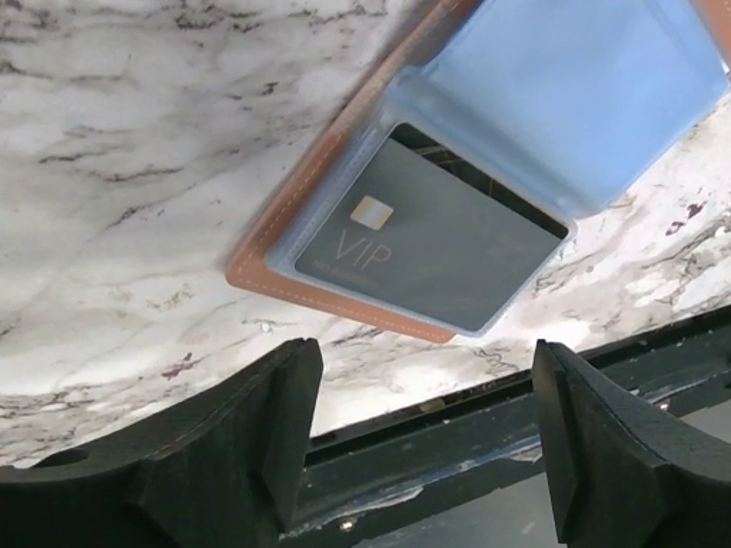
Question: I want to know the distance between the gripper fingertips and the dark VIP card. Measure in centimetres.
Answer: 4.3cm

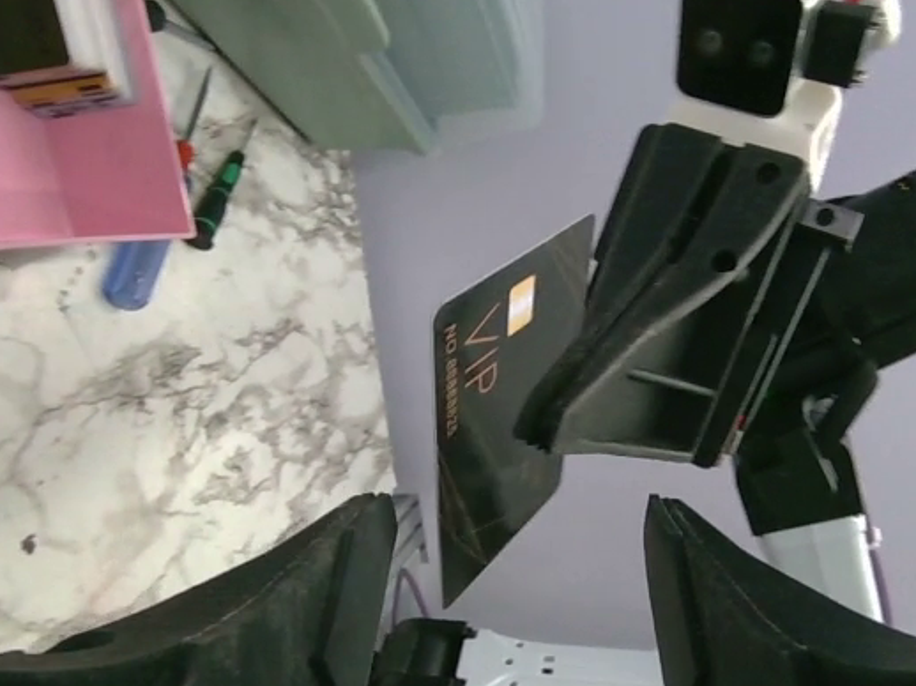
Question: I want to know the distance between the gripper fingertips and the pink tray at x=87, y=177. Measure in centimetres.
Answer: 33.1cm

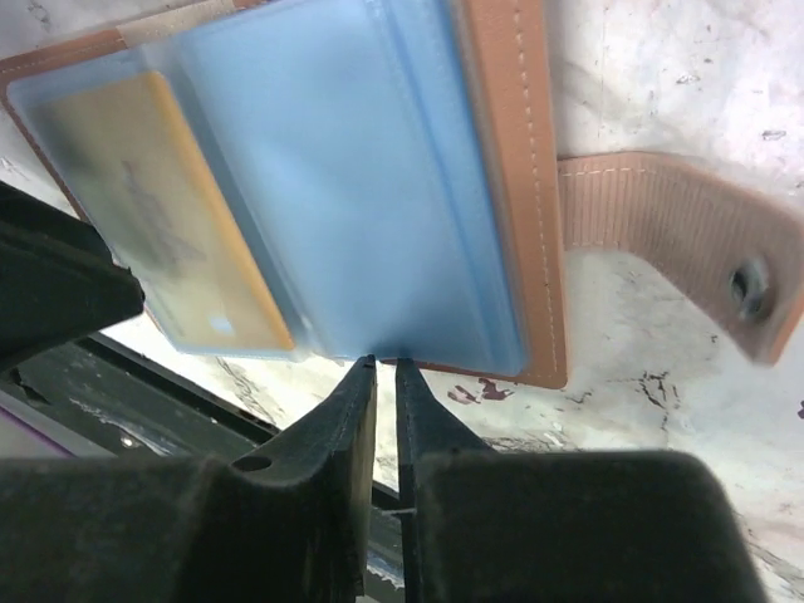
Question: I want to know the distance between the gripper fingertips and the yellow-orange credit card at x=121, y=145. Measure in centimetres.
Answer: 9.5cm

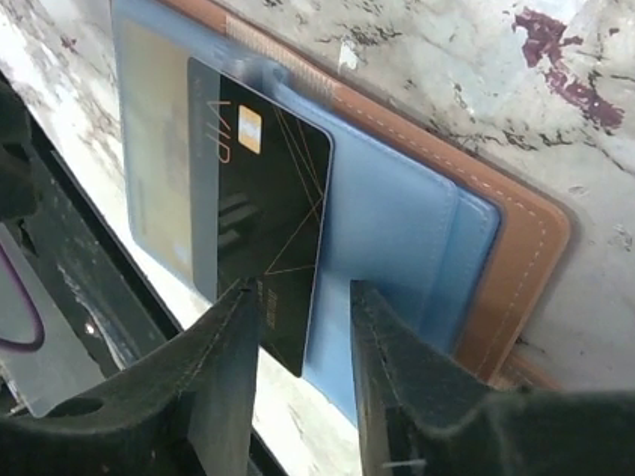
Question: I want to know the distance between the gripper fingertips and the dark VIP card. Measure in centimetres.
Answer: 3.6cm

